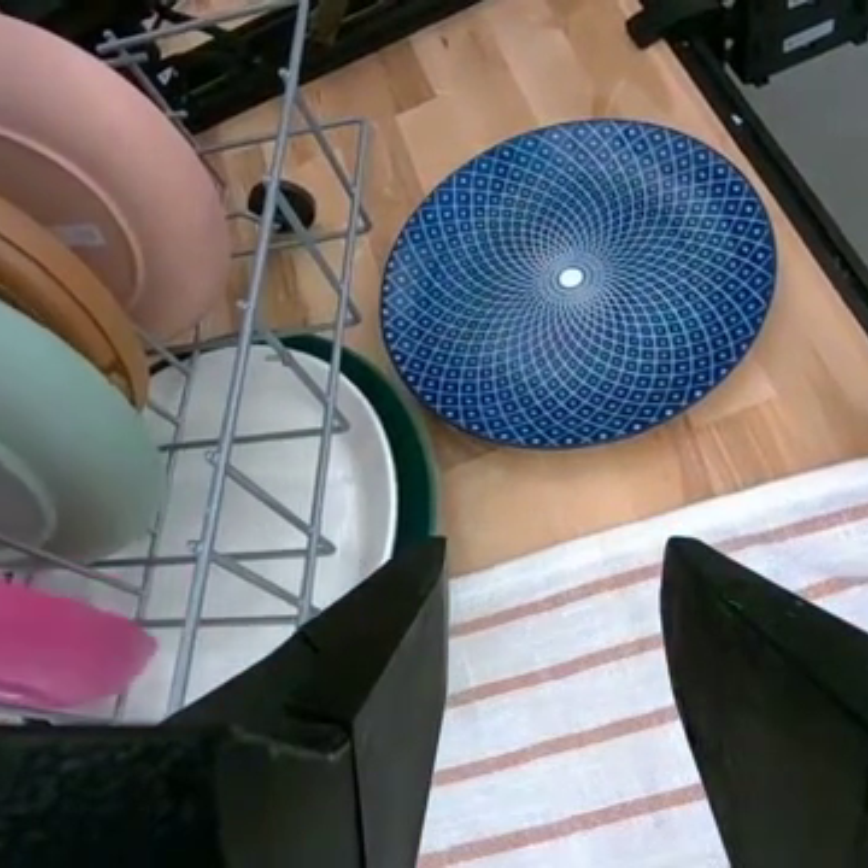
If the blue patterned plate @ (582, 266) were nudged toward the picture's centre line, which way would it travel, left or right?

Left

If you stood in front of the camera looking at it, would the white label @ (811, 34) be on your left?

Yes

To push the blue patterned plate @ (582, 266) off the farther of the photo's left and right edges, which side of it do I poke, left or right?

Right

